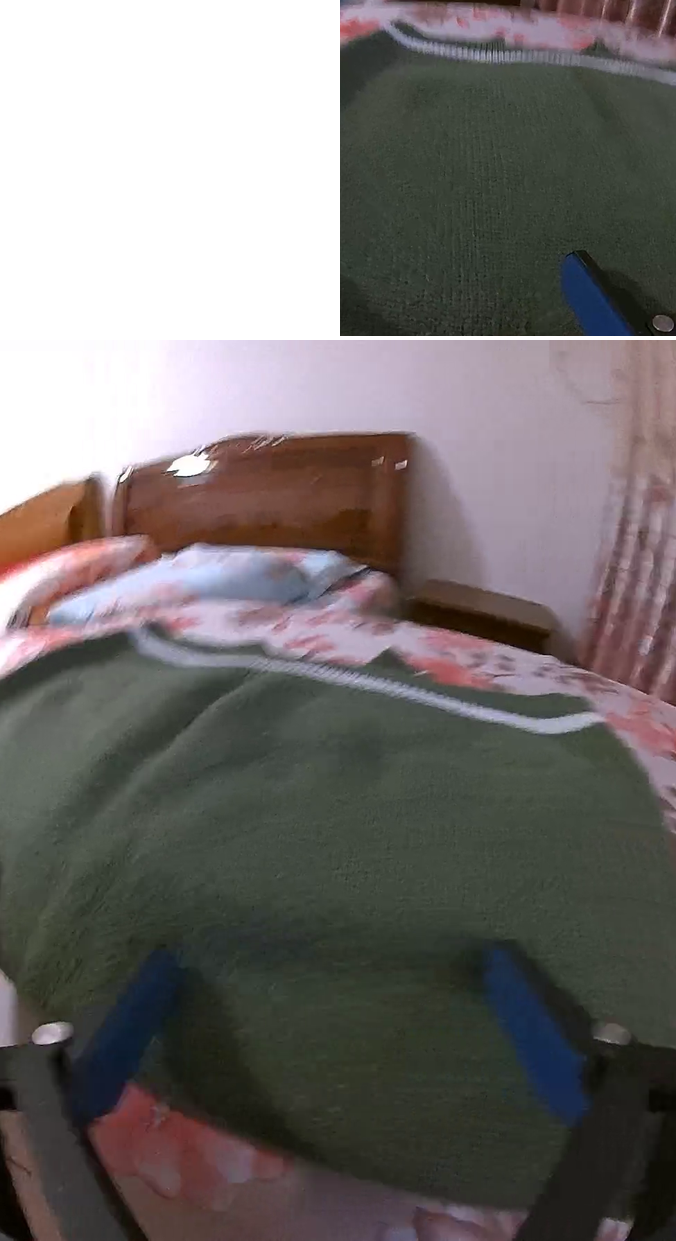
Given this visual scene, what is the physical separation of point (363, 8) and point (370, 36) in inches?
7.75

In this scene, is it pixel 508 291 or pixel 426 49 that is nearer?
pixel 508 291

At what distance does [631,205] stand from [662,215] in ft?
0.069

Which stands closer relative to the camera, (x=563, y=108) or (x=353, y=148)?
(x=353, y=148)

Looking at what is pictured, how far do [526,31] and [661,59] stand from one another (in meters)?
0.195

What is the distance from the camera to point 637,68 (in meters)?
0.287

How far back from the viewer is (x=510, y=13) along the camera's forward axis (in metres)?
0.411

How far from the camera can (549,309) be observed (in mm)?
120

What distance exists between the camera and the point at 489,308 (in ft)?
0.378

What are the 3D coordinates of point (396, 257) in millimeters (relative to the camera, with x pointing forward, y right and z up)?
(119, -42, -36)

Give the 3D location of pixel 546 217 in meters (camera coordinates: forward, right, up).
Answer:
(0.149, 0.018, -0.022)

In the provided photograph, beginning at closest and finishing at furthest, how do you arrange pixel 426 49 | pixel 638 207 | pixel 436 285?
pixel 436 285 < pixel 638 207 < pixel 426 49

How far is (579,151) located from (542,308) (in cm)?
9.5

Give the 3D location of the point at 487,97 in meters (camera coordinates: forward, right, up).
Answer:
(0.206, -0.013, 0.045)

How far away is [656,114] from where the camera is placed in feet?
0.778

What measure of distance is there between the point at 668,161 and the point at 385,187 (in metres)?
0.175

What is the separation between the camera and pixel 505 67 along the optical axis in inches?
9.43

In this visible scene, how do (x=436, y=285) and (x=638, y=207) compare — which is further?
(x=638, y=207)

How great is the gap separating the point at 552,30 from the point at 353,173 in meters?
0.332

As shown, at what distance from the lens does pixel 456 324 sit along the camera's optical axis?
0.109m

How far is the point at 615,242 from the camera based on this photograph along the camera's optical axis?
147mm

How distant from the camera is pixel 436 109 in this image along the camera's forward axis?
18.8 cm

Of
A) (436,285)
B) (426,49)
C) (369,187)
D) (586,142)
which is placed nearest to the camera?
(436,285)
